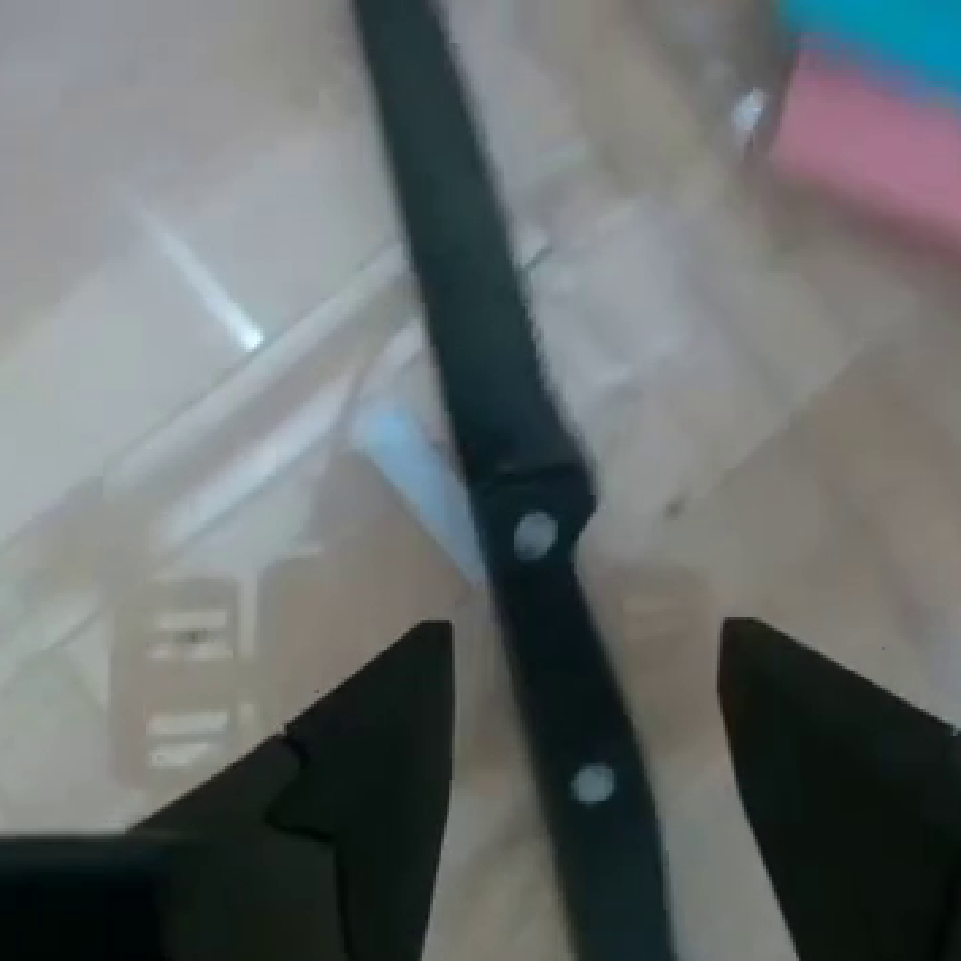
To grab the black-handled knife @ 494,464, do I steer left or right? Use a full sentence.
Answer: To line up with the black-handled knife @ 494,464, the gripper must shift left.
How deep is the black-handled knife @ 494,464 relative to the fingertips, in the gripper's pointing direction, in mm? A rough figure will do. Use a full sentence.
Answer: The fingertips would come level with the black-handled knife @ 494,464 after a forward move of 35mm.
